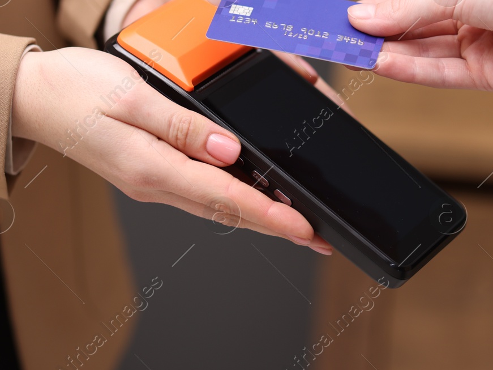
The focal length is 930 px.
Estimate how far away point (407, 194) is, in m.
0.46
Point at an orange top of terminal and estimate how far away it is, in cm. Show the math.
Position in the image: (179, 41)
Edges: (122, 29), (243, 54)
Size in the image = sqrt((243 - 122)^2 + (54 - 29)^2) = 124 px
Physical size: about 6.3 cm
Distance = focal length * physical size / size in the image = 930 * 6.3 / 124 = 47.2 cm
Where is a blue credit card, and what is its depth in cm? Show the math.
Position in the image: (292, 24)
Edges: (217, 8), (380, 46)
Size in the image = sqrt((380 - 217)^2 + (46 - 8)^2) = 167 px
Physical size: about 8.5 cm
Distance = focal length * physical size / size in the image = 930 * 8.5 / 167 = 47.3 cm
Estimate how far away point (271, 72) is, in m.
0.49
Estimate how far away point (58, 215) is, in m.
0.55
